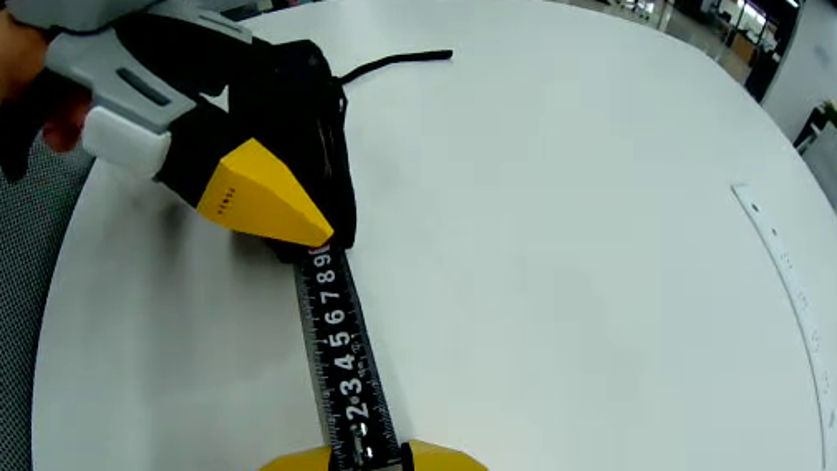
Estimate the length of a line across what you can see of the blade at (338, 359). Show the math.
Real span ≈ 2.2 cm
Edges: (313, 366), (371, 351)
Span in the image = √((371 − 313)² + (366 − 351)²) = 60 px
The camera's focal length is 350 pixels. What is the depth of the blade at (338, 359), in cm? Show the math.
Depth = focal length × real span / span in the image = 350 × 2.2 / 60 = 12.8 cm
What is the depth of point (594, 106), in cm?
22.7
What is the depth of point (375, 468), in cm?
10.9
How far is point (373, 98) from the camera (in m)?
0.230
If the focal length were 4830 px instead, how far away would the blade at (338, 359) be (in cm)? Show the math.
Depth = focal length × real span / span in the image = 4830 × 2.2 / 60 = 177.1 cm
